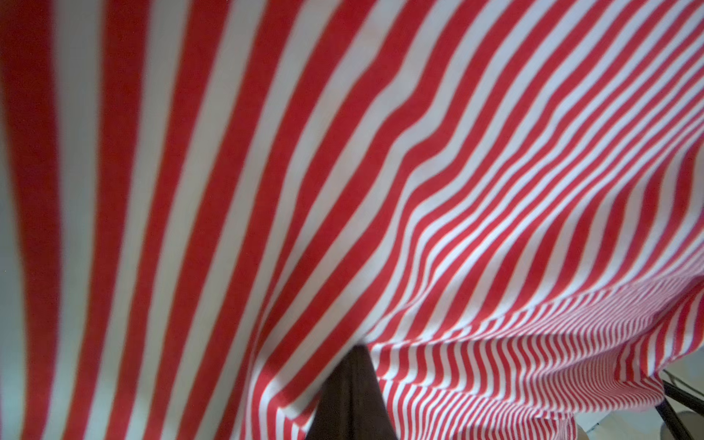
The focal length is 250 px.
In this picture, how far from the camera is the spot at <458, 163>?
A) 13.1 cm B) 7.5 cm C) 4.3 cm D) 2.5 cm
B
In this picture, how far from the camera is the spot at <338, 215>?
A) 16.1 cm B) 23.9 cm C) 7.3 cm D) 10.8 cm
C
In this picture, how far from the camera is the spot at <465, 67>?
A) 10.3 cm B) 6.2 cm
B
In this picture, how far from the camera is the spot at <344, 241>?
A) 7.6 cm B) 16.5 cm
A
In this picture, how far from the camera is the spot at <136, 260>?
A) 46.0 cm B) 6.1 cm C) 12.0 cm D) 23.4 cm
B
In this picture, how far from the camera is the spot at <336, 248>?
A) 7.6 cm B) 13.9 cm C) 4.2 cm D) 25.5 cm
A
